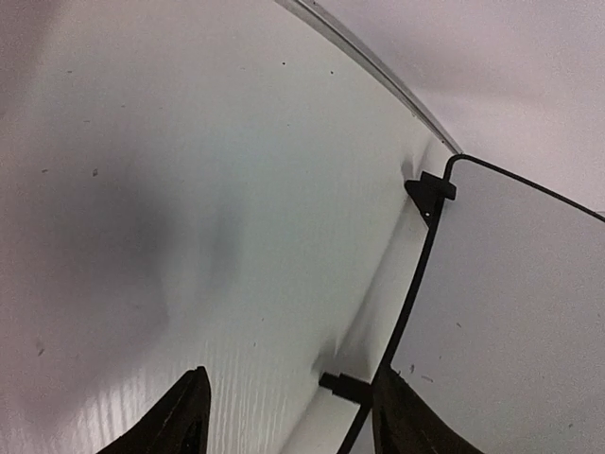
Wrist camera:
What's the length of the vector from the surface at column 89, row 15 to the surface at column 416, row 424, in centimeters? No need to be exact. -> Roughly 16 centimeters
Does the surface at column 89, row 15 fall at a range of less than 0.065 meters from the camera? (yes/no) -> No
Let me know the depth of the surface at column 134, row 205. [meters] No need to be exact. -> Roughly 0.10 meters
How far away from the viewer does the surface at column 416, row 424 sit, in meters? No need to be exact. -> Roughly 0.06 meters
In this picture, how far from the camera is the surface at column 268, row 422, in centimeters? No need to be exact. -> Roughly 15 centimeters
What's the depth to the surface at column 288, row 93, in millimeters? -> Roughly 155 millimeters
